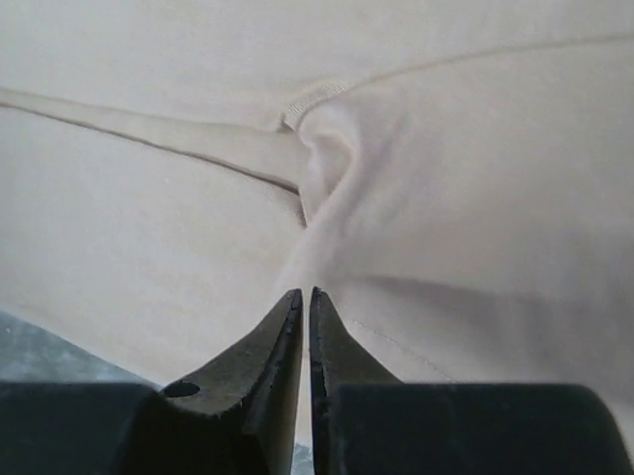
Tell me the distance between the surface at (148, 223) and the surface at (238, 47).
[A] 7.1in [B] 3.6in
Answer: B
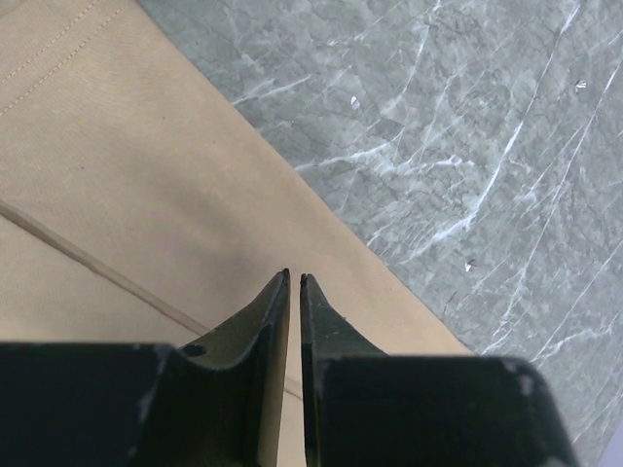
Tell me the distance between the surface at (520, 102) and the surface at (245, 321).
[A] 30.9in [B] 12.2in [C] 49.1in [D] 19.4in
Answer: B
